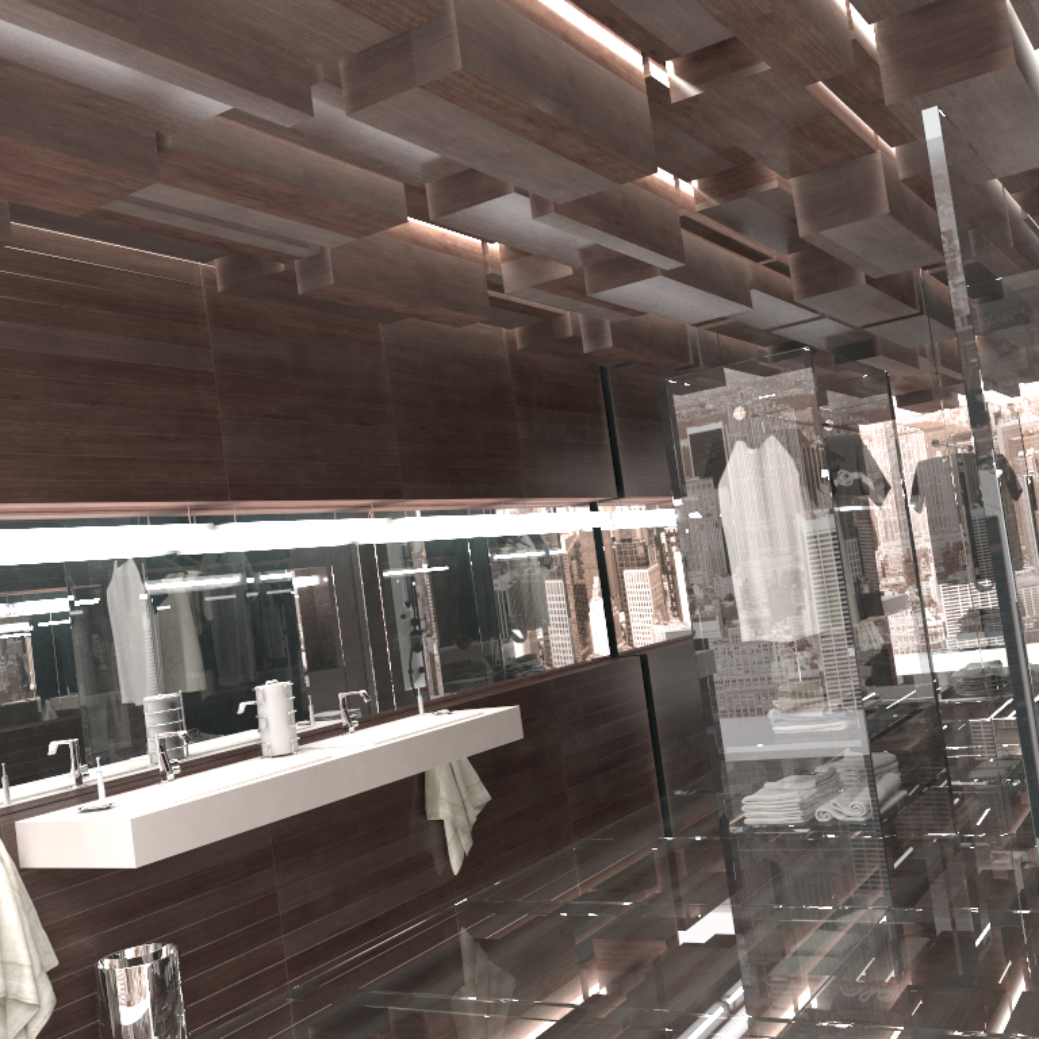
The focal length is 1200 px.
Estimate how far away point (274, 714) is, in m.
4.169
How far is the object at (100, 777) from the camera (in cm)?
364.1
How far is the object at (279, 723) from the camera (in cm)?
422.9
